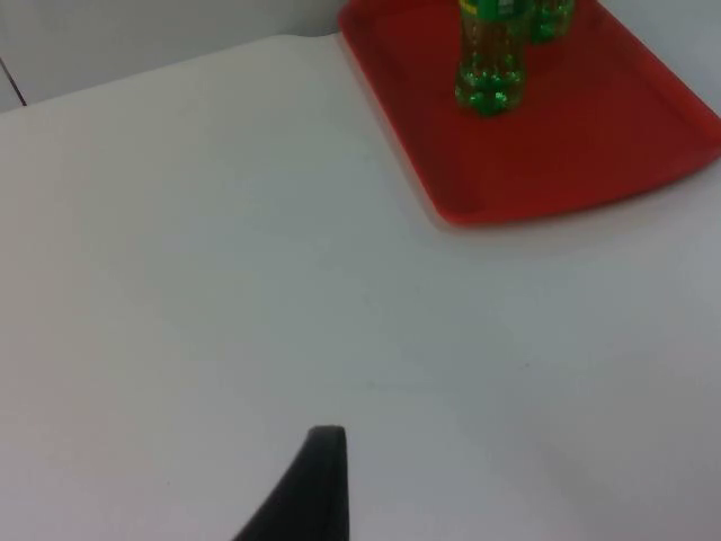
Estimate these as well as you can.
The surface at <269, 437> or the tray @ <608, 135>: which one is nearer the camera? Pretty sure it's the surface at <269, 437>.
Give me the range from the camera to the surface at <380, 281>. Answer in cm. 51.5 cm.
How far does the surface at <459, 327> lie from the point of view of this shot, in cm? I'd say 48.3 cm.
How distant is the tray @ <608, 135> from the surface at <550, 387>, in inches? I get 10.2 in.
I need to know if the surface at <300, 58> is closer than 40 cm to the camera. nope
